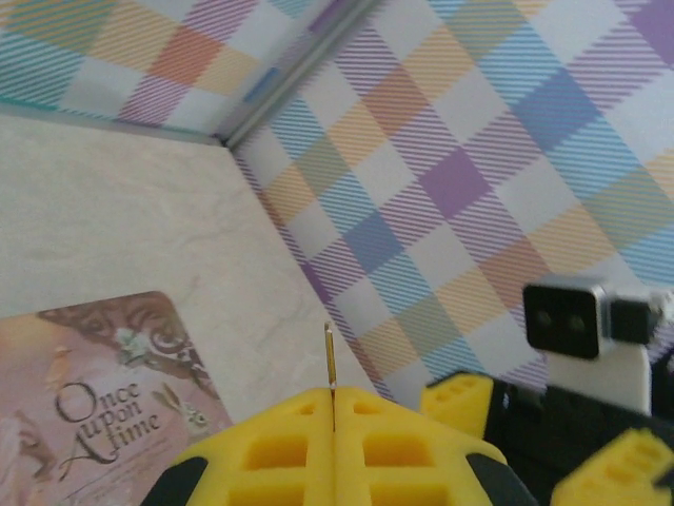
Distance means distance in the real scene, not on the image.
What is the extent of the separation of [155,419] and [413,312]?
1.677ft

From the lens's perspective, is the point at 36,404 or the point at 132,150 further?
the point at 132,150

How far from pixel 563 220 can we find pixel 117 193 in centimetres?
62.8

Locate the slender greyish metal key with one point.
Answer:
[330,356]

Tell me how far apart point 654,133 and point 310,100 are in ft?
1.771

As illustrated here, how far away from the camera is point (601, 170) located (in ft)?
1.922

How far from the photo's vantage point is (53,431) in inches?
10.08

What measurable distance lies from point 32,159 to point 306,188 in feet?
1.474

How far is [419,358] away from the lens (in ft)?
2.433

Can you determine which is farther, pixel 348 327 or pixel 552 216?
pixel 348 327

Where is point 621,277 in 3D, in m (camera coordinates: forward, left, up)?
(0.592, -0.421, -0.034)

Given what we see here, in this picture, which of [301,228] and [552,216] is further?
[301,228]

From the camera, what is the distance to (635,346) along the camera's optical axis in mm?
211

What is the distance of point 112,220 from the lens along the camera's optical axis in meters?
0.492

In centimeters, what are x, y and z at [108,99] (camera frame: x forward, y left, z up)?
(57.8, 31.3, 21.8)

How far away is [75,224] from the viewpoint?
1.478 feet

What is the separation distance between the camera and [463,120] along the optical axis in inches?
26.00

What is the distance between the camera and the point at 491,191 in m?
0.655
